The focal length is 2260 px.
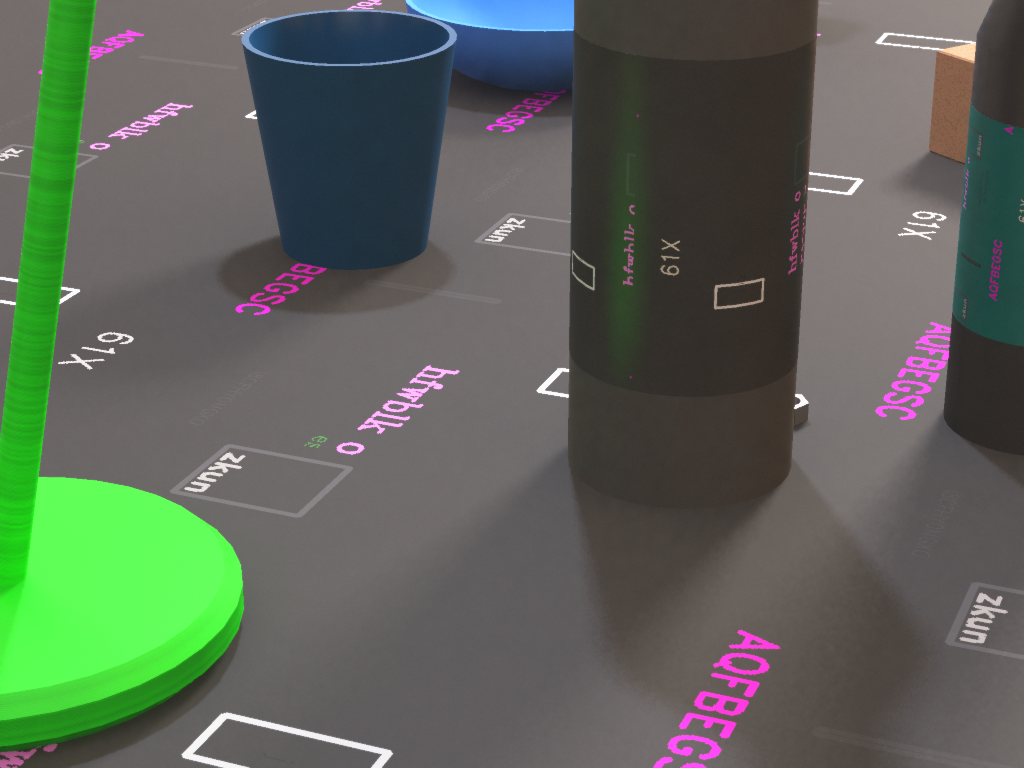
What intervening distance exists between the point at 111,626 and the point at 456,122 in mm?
536

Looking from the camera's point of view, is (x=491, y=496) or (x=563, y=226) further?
(x=563, y=226)

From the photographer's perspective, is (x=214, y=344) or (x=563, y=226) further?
(x=563, y=226)

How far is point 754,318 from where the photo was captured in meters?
0.71

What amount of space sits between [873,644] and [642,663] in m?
0.07

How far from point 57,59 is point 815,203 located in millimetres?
493

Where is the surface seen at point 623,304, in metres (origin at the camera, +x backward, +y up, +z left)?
(-0.713, 0.025, -0.035)

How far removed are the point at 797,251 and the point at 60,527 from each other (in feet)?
0.81

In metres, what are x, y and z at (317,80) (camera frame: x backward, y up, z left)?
(-0.888, 0.119, 0.077)

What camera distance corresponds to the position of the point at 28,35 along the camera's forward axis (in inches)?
49.87

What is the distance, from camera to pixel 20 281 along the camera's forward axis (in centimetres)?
61.5

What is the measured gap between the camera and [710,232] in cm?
69.6

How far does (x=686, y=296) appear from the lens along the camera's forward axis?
704mm

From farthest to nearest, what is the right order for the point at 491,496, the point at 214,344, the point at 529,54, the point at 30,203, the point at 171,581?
the point at 529,54 → the point at 214,344 → the point at 491,496 → the point at 171,581 → the point at 30,203

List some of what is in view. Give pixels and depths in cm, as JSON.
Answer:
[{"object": "cup", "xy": [351, 130], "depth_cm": 89.8}]

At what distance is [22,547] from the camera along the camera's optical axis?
64.6 cm

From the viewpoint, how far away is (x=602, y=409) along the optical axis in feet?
2.40

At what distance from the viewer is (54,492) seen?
70.4 cm
